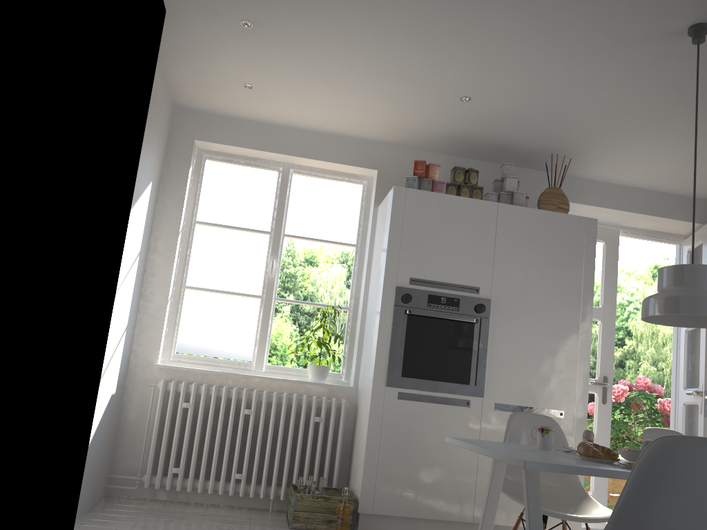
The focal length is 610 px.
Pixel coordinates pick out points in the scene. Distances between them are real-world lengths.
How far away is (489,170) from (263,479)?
2677 mm

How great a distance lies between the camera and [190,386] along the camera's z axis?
3.86 meters

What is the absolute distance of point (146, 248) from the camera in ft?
13.0

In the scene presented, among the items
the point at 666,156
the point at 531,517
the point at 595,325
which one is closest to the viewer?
the point at 531,517

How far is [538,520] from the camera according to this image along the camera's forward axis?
2094 millimetres

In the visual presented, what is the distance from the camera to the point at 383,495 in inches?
140

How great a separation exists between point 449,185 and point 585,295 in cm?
112

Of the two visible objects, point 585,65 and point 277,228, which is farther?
point 277,228

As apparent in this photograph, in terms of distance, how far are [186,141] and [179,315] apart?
3.88 ft

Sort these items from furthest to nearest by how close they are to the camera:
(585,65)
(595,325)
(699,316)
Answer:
(595,325) > (585,65) > (699,316)

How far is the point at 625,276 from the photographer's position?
13630mm

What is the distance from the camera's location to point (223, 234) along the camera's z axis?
432 cm

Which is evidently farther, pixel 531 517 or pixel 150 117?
pixel 150 117

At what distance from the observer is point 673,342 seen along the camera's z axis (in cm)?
497

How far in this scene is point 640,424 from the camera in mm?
5920

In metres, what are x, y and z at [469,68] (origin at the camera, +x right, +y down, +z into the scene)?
(0.62, -1.18, 3.28)

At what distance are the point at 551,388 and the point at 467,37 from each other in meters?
2.13

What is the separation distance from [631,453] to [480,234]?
1827 mm

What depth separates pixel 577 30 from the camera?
2.84 metres

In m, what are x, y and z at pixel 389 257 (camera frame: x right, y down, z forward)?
(0.22, -0.19, 3.76)

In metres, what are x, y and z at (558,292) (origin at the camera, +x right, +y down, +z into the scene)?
(1.31, 0.03, 3.90)

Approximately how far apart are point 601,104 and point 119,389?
10.9 ft

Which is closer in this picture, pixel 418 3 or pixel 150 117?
pixel 418 3
